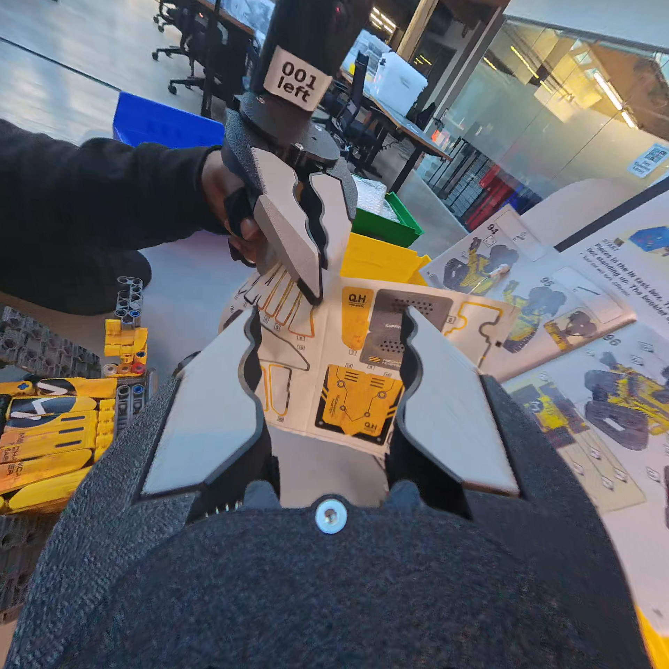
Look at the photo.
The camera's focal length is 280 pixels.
In the actual world, the instruction booklet located at (577, 341) is how far from the sheet located at (344, 366)?
Answer:
24.1 cm
In the actual world, the spot at pixel (162, 61) is how far from the spot at pixel (337, 174)?
Answer:
432.1 cm
In the actual world, the spot at pixel (8, 205) is how far from the spot at pixel (425, 449)?
Answer:
37.7 cm
In the actual world, the spot at pixel (658, 641) is how far from the spot at pixel (83, 466)?
Answer:
51.3 cm
